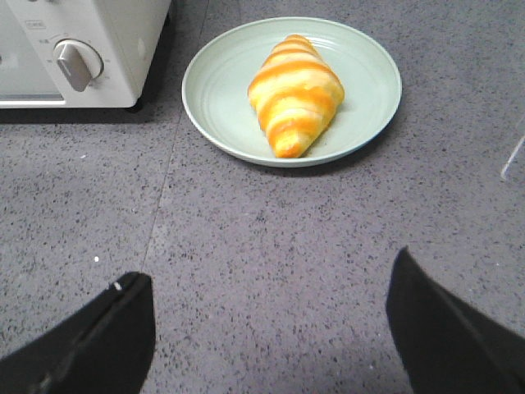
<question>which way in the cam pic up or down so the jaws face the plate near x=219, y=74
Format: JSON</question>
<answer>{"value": "up"}</answer>
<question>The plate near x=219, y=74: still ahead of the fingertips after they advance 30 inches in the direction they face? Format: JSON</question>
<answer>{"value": false}</answer>
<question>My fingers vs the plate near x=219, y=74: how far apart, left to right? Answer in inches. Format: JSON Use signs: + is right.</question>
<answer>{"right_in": -1.8}</answer>
